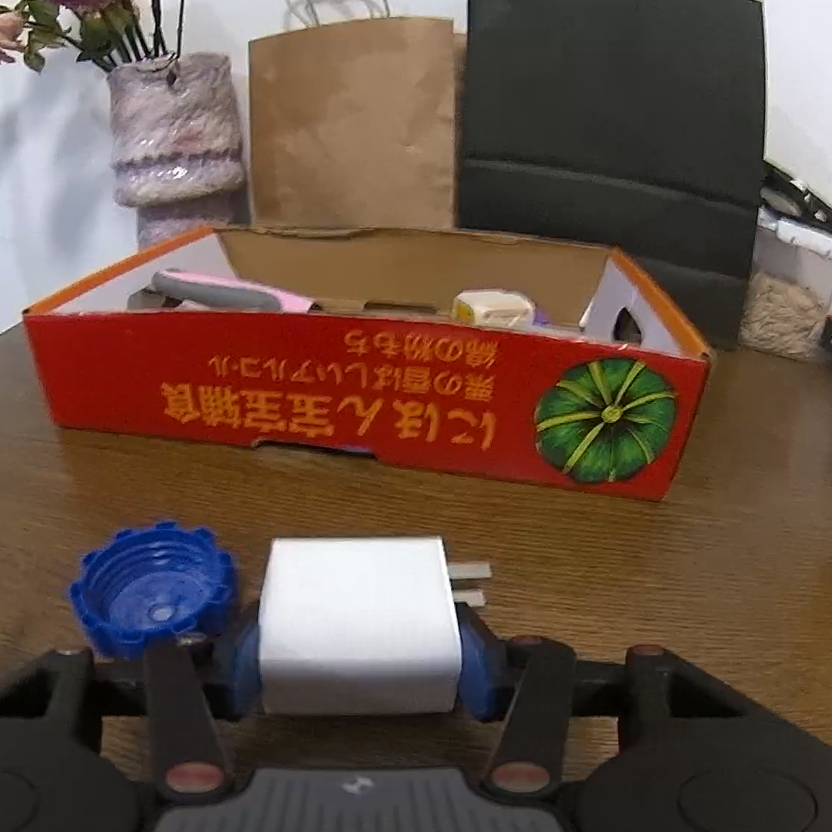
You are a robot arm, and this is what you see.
open gripper how much for the white block at 356,616?
Answer:
45 mm
Give me the direct distance from the white block at 356,616 to the blue cap at 165,579.
Answer:
79 mm
Which is the far one, the box at 588,404 or the blue cap at 165,579?
Answer:
the box
